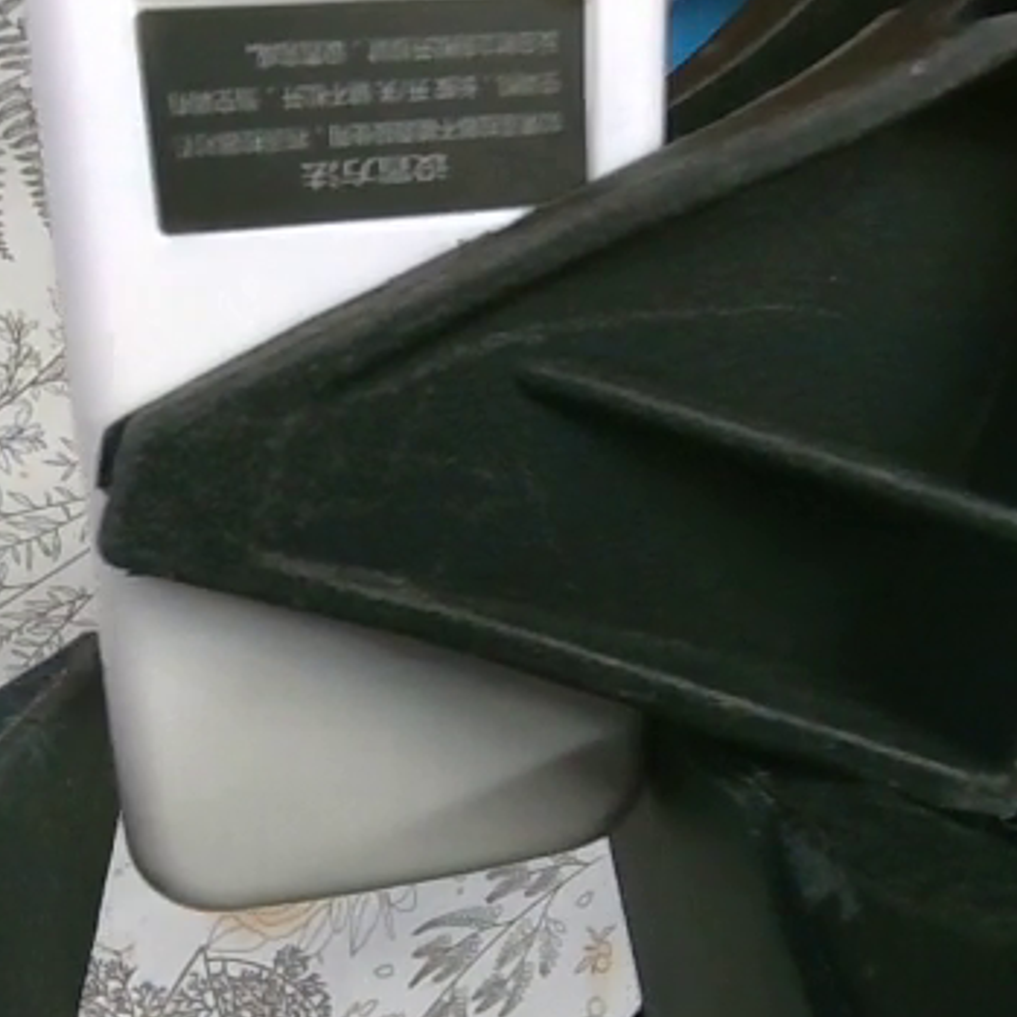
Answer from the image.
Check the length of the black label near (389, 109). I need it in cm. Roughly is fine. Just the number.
4

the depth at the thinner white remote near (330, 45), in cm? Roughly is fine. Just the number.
9

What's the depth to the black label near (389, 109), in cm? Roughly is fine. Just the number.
9

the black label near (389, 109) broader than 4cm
nope

